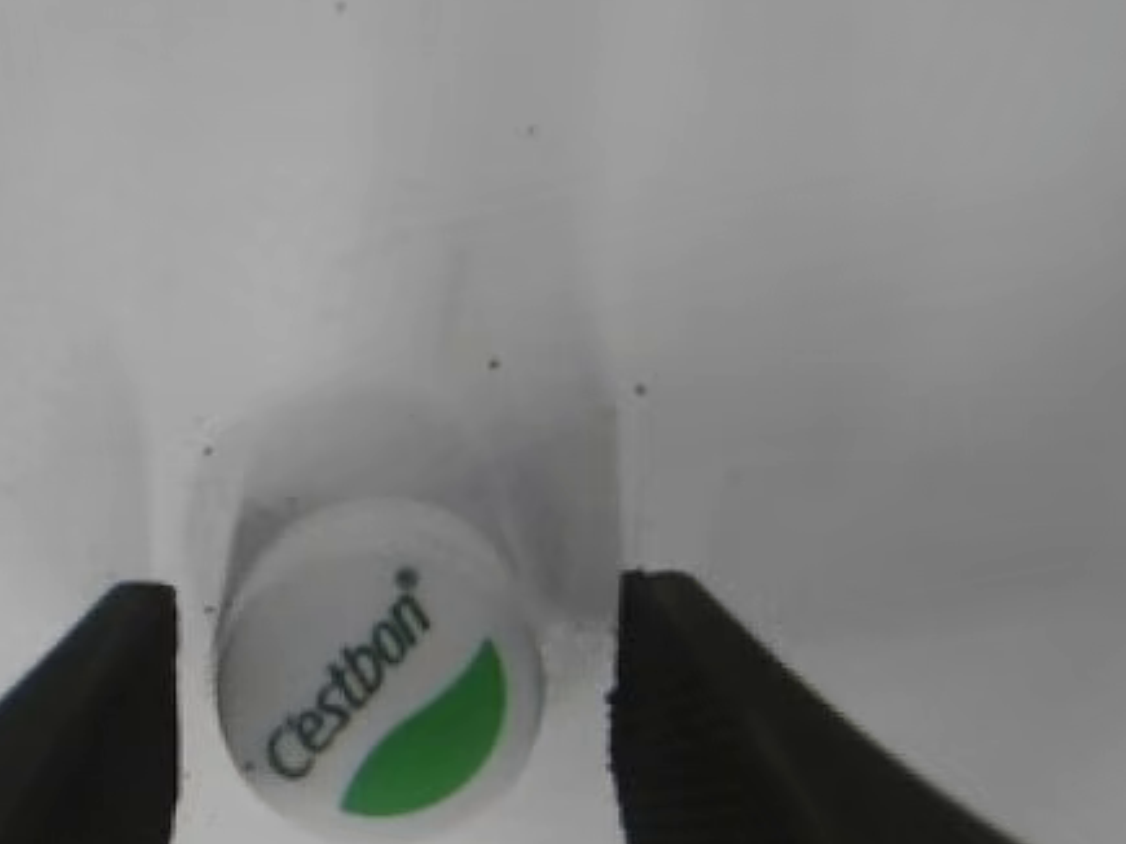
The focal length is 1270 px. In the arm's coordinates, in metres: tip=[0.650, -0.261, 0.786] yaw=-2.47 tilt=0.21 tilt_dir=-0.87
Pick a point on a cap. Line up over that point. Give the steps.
Cap: at (379, 697)
Where the gripper would land: (403, 675)
Offset right in the image ≈ -0.002 m
Offset up in the image ≈ 0.003 m
Image right, in the arm's axes = (cos(yaw), sin(yaw)) = (cos(-2.47), sin(-2.47)) = (-0.783, -0.622)
Image up, in the arm's axes = (-sin(yaw), cos(yaw)) = (0.622, -0.783)
Move = offset right × image right + offset up × image up = -0.002 × (-0.783, -0.622) + 0.003 × (0.622, -0.783) = (0.003, -0.001) m
New position = tip + move = (0.650, -0.261) + (0.003, -0.001) = (0.653, -0.262) m
Length of the move = √(0.003² + (-0.001)²) = 0.003 m
Lined up already (within 0.02 m)? 0.003 < 0.02, so yes
